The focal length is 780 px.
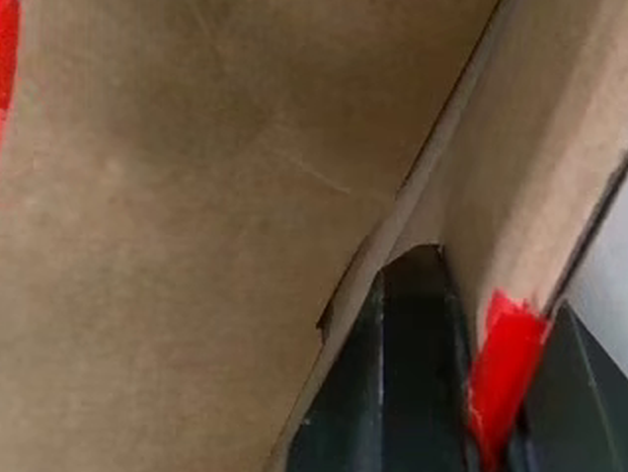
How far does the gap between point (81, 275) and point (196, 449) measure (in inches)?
1.74

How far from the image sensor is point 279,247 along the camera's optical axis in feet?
0.320

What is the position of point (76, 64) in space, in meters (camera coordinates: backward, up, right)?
(-0.071, 0.015, -0.021)

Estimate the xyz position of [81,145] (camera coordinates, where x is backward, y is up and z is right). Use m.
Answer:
(-0.077, 0.009, -0.022)

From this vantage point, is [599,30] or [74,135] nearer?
[599,30]

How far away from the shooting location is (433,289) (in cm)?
7.6

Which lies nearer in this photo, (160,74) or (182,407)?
(160,74)

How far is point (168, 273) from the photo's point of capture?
93 millimetres

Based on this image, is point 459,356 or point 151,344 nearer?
point 459,356

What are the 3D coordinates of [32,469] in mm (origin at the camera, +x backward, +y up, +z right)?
(-112, -32, -38)

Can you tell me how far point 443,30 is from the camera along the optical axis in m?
0.083

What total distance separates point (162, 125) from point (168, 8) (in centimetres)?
1.3

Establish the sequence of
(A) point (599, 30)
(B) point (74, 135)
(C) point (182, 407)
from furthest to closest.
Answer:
(C) point (182, 407) → (B) point (74, 135) → (A) point (599, 30)

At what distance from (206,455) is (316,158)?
56mm

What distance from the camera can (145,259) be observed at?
90 millimetres

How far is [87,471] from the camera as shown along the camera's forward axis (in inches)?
4.59

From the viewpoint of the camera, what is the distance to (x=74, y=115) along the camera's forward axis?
0.074 metres

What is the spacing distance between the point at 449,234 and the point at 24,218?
0.141ft

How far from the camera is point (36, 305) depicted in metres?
0.089

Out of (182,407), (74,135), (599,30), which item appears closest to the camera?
(599,30)

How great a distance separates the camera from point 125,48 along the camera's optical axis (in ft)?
0.234
